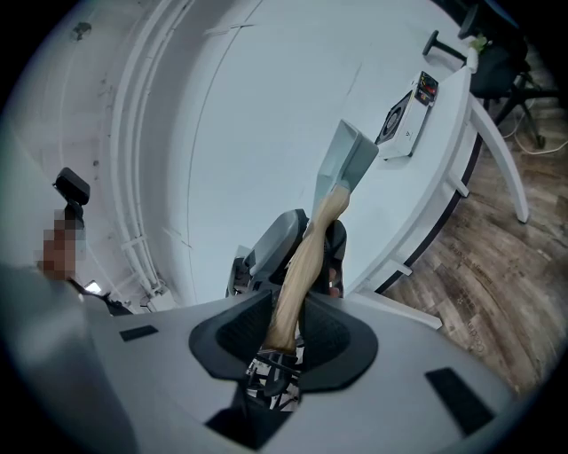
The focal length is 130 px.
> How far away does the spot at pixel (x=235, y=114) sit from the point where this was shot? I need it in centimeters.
79.9
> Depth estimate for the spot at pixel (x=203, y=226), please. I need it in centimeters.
129.6
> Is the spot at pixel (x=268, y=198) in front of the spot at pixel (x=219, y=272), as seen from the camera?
yes
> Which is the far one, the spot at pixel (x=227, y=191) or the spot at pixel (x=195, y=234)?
spot at pixel (x=195, y=234)
